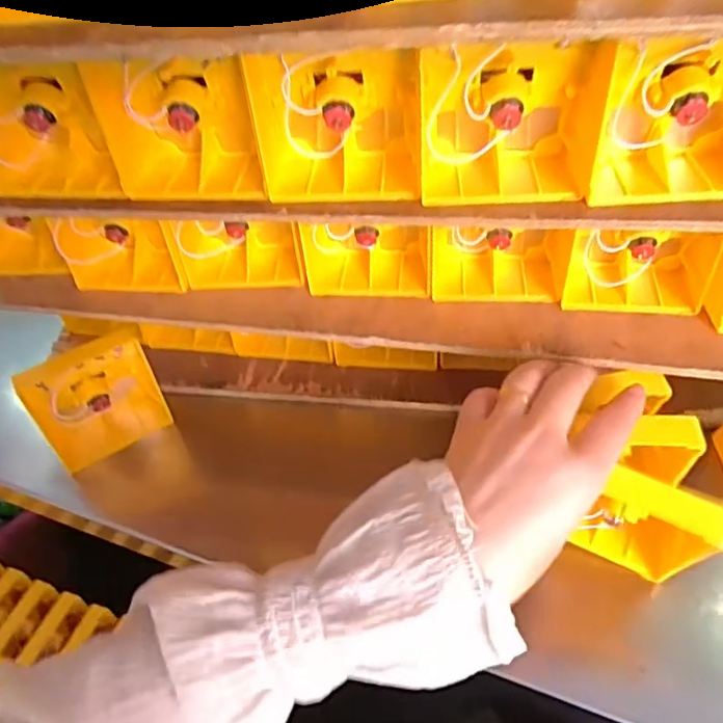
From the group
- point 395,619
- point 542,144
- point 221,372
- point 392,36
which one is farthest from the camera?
point 221,372

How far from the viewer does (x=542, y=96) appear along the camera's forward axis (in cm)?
29.5

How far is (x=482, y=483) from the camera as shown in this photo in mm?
284

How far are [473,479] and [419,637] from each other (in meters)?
0.07

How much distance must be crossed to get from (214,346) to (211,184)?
211 millimetres

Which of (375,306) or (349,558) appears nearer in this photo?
(349,558)

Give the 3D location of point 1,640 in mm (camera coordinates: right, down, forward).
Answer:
(-397, 308, 678)

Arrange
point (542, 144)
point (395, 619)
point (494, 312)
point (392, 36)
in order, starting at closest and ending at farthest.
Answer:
point (392, 36) → point (395, 619) → point (542, 144) → point (494, 312)

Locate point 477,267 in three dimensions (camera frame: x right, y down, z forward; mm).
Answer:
(78, -64, 416)

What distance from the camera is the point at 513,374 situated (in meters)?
0.33

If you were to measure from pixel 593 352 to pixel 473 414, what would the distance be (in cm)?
9.1

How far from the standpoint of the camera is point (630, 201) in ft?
0.99

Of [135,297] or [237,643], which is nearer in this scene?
[237,643]

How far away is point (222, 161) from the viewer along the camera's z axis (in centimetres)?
35.5

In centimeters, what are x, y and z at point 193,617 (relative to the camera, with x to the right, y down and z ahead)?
(-7.3, 11.2, 26.8)

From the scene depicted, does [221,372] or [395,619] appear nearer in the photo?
[395,619]

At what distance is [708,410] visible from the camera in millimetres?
441

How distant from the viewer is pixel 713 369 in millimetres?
351

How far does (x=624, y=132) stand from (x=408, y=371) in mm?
235

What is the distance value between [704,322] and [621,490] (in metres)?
0.13

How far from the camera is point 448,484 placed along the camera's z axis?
278 mm

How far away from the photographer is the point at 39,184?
0.35 meters

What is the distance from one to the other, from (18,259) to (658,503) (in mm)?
464
